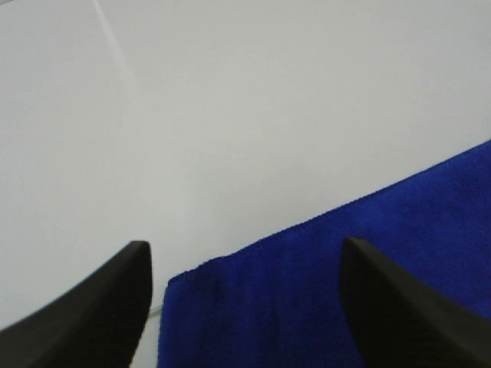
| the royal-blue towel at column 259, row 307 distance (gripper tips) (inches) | 3.0 |
